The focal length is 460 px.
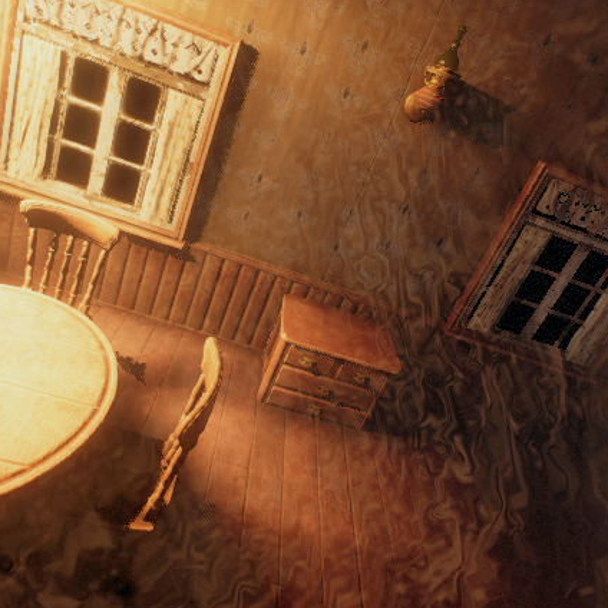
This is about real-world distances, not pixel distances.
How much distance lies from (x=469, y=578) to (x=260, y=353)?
2.27 m

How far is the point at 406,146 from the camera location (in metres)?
3.43

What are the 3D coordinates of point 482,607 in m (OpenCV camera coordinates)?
(1.09, 1.83, 3.06)

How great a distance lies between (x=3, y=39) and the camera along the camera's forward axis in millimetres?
2943

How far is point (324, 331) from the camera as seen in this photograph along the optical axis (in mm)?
3698

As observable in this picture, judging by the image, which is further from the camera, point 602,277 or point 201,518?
point 602,277

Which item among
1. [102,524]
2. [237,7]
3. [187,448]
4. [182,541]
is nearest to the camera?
[187,448]

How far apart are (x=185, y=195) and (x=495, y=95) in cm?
248

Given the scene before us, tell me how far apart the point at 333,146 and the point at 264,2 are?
111 cm

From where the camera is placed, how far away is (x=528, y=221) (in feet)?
12.3

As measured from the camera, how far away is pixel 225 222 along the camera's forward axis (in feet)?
12.2

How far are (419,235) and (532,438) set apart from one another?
2543 millimetres

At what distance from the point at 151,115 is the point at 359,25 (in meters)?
2.69

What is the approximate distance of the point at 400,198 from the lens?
364cm

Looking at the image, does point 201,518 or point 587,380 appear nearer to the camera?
point 201,518

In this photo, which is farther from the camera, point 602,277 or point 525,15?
point 602,277

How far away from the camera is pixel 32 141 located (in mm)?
3328

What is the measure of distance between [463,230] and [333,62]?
172 cm

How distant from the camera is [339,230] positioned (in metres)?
3.77

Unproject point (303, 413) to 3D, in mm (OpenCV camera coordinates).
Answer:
(-4, 866, 3873)

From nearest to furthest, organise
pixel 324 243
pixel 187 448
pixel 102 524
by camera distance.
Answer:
pixel 187 448
pixel 102 524
pixel 324 243

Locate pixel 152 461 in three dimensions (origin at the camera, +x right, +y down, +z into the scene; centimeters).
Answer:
(-76, 77, 242)

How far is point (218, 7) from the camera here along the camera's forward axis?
2.93 meters
